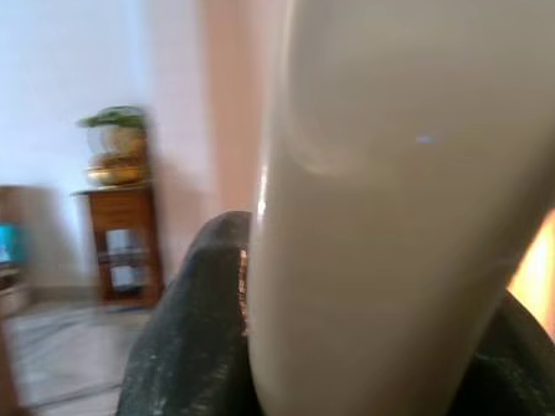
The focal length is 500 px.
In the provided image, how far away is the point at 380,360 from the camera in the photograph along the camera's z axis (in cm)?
6.8

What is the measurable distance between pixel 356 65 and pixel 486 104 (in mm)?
14

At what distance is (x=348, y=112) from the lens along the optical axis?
5.8 cm

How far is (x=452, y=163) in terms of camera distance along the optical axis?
57 mm

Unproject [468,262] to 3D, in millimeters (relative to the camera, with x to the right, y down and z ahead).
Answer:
(23, 7, 62)

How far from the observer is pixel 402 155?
0.190ft

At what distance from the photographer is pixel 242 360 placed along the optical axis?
6.8 cm

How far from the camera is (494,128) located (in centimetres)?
5.5

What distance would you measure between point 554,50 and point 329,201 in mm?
28

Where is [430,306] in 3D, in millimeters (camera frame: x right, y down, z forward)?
(19, 13, 65)

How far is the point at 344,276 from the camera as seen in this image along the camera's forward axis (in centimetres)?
6.4

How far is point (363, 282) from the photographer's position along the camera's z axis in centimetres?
6.4

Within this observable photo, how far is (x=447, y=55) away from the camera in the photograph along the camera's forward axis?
0.054m

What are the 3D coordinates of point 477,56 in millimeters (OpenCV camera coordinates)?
(20, -16, 53)

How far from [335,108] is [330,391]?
0.039 meters
